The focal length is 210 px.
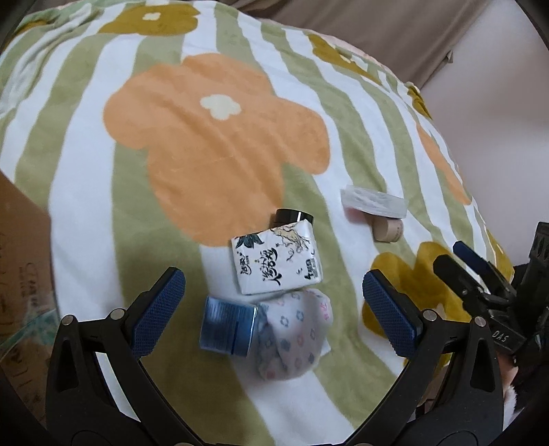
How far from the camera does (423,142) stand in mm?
363

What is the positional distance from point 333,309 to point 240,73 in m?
0.325

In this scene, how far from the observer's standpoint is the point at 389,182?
0.298 meters

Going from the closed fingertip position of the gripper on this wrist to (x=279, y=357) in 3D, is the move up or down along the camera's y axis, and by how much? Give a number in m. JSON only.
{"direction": "down", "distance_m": 0.062}

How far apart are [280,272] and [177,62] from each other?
11.72 inches

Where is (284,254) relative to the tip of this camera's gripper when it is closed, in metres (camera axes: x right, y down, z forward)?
(0.007, -0.003, 0.013)

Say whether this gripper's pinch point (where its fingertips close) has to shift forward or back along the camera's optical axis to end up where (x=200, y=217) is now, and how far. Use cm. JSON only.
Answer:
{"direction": "forward", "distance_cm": 3.5}

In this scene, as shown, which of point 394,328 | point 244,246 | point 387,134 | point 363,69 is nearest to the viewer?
point 394,328

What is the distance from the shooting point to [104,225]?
12.3 centimetres

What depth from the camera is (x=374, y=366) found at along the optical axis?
0.475ft

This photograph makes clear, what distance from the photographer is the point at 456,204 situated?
348 mm

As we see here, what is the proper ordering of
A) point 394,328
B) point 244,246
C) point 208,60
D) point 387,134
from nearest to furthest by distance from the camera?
1. point 394,328
2. point 244,246
3. point 208,60
4. point 387,134

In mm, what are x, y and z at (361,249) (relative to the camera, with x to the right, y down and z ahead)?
(99, 47, 225)

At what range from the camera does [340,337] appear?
16.8 centimetres

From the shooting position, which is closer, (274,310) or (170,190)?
(274,310)

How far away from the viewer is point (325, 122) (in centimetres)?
26.6

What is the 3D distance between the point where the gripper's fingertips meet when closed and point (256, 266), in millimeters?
24

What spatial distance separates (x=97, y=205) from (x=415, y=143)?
0.507 m

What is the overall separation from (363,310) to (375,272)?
0.123m

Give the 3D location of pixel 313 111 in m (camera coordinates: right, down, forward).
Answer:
(0.054, -0.136, 0.268)

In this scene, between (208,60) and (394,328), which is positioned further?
(208,60)

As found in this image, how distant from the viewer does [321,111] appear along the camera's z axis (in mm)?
275

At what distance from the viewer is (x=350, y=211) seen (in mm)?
242

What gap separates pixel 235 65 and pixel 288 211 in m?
0.250

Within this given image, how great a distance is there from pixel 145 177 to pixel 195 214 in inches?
2.11

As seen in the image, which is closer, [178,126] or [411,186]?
[178,126]

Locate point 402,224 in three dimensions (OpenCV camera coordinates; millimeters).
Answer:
(161, 20, 232)
